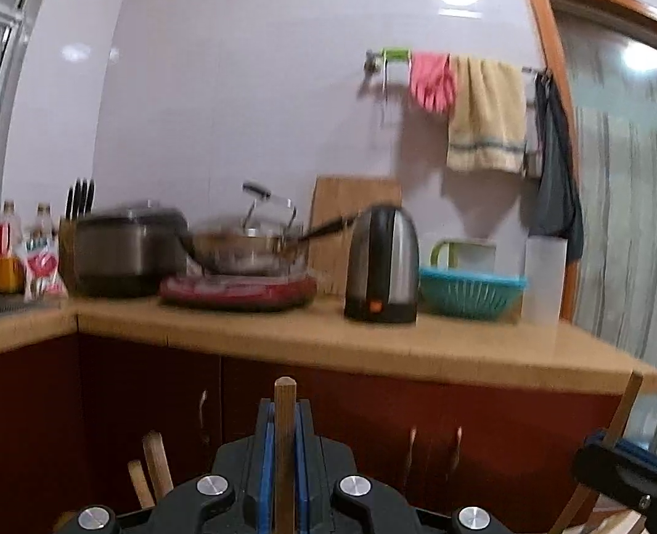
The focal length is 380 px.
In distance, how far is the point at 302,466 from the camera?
8.0 centimetres

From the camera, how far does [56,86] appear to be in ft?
3.445

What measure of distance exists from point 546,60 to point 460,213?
2.105 ft

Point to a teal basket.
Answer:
(472, 290)

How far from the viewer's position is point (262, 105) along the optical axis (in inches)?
45.82

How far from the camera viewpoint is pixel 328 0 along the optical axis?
110.5 cm

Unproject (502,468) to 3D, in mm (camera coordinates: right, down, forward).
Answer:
(295, 312, 509)

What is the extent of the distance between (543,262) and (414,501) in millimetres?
617

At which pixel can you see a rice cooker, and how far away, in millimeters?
(127, 253), 796 millimeters

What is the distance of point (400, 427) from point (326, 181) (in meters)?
0.763

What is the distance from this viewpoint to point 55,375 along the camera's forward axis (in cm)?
58.9

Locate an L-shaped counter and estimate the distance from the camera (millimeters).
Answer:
(408, 338), 611 millimeters

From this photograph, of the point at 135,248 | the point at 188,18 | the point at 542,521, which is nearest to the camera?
the point at 542,521

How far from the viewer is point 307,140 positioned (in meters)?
1.138

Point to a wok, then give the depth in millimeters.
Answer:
(248, 246), 793 millimeters

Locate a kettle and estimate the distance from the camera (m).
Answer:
(383,265), 0.684 m

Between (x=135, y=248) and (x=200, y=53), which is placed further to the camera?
(x=200, y=53)

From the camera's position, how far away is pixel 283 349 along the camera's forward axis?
56.1cm

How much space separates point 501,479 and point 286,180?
0.979 metres

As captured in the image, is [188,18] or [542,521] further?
[188,18]

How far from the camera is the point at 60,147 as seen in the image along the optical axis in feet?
3.689

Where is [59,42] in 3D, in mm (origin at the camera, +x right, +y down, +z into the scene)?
(-985, -929, 1007)
